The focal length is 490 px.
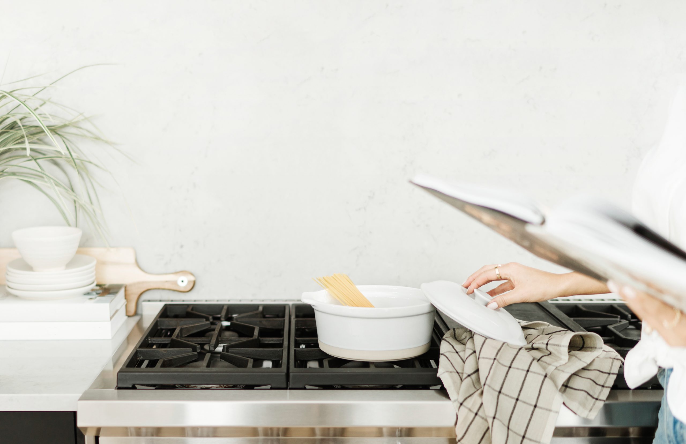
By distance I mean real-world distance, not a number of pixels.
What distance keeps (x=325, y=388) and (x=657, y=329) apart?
1.77 ft

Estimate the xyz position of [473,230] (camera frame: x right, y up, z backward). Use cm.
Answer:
(36, -3, -138)

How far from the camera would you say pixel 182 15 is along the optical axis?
126 cm

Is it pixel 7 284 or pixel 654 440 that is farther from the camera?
pixel 7 284

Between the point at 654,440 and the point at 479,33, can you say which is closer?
the point at 654,440

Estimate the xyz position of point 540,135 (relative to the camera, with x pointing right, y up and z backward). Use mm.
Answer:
(537, 235, -1347)

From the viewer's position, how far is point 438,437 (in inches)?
33.9

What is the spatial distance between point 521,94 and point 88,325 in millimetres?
1223

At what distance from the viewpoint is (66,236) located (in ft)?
3.69

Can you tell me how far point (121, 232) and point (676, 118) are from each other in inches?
48.9

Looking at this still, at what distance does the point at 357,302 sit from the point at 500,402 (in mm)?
324

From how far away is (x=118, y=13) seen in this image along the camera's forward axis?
1250 millimetres

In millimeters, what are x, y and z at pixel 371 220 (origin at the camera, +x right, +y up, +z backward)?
(78, 5, -1356)

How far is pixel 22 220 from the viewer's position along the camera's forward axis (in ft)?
4.25

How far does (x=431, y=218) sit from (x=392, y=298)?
0.38 m

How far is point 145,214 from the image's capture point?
1313mm

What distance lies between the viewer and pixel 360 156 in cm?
133

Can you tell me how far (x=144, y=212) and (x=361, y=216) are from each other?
58 centimetres

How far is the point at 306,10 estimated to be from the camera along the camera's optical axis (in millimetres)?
1277

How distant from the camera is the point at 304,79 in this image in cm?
130
